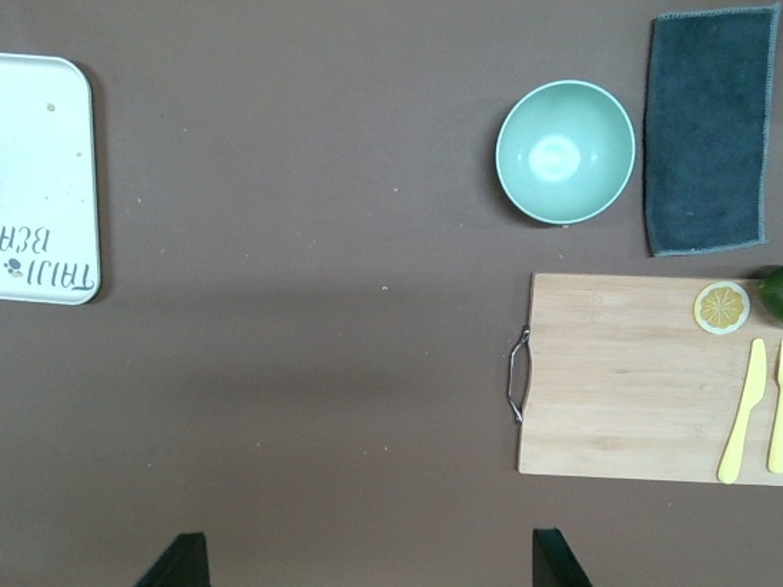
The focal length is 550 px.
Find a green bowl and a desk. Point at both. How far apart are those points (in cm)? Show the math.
Green bowl: pixel (565, 151), depth ≈ 57.3 cm
Desk: pixel (305, 351), depth ≈ 64.3 cm
Gap in the image plane ≈ 35.2 cm
Depth gap = 64.3 - 57.3 = 7.0 cm
Total distance = √(gap in the image plane² + depth gap²) = √(35.2² + 7.0²) = 35.9 cm
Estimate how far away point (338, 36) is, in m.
0.567
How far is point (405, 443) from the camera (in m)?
0.662
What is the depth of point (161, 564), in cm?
12.9
